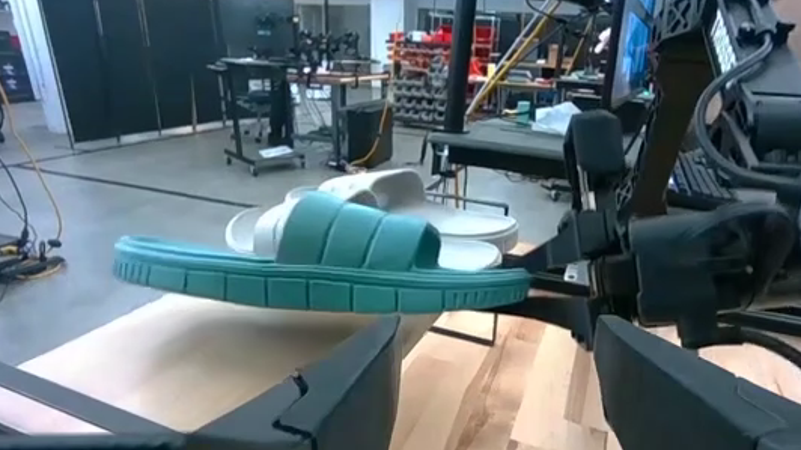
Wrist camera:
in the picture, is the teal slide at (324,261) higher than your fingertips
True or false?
true
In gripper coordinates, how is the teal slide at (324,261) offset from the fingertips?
left: 84 millimetres, down: 44 millimetres and forward: 159 millimetres
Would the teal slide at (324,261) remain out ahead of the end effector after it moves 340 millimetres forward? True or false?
false
